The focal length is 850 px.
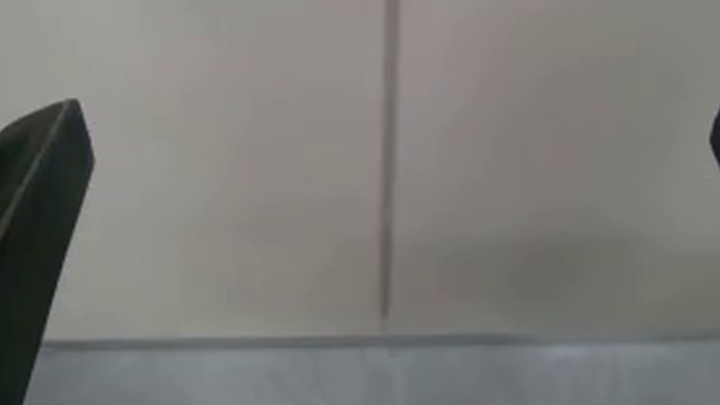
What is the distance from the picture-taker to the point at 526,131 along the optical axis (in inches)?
21.26

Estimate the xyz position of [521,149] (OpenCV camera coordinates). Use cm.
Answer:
(10.5, -3.5, 55.4)

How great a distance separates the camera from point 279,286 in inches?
26.88

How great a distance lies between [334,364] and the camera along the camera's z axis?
2.871 ft

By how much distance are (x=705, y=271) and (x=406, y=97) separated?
1.062ft

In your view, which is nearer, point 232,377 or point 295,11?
point 295,11

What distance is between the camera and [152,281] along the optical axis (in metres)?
0.674

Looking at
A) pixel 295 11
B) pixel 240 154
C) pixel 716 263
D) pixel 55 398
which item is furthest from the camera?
pixel 55 398

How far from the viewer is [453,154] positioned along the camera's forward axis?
55.8 centimetres

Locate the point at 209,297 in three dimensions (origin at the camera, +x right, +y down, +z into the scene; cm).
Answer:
(-12.3, 7.7, 69.4)

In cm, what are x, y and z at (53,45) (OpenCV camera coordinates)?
(-17.3, -8.9, 47.0)

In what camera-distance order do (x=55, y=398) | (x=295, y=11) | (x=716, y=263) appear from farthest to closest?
(x=55, y=398) > (x=716, y=263) > (x=295, y=11)

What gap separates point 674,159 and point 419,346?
0.390 m

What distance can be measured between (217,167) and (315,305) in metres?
0.192

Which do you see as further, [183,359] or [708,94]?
[183,359]

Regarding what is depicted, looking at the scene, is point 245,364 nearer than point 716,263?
No

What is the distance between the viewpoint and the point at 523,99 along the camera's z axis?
51.8cm

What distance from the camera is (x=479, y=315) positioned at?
73.2 cm

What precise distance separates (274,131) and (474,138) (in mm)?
129

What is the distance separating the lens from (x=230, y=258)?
25.56 inches

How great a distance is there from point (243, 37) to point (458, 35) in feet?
0.399

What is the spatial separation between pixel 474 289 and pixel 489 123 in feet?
0.668

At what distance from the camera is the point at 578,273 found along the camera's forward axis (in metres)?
0.681
